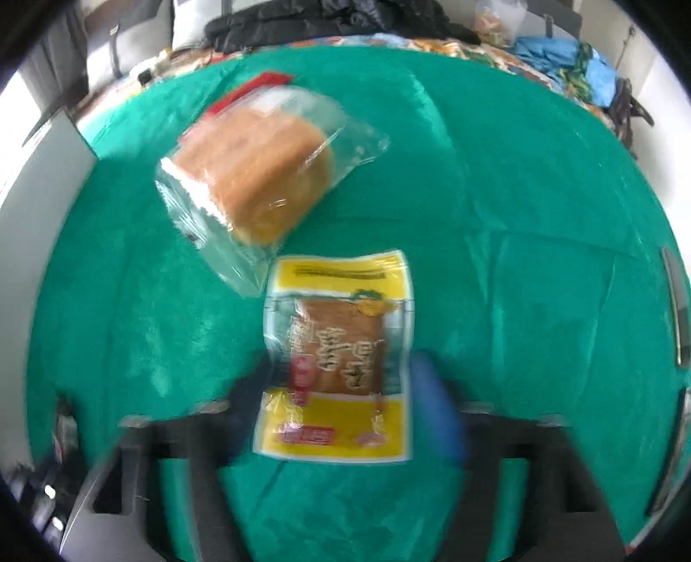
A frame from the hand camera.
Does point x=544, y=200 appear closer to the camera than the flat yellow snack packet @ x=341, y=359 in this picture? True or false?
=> false
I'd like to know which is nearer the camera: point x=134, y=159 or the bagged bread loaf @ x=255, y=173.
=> the bagged bread loaf @ x=255, y=173
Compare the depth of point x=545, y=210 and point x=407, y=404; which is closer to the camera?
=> point x=407, y=404
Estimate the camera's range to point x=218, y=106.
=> 171 mm
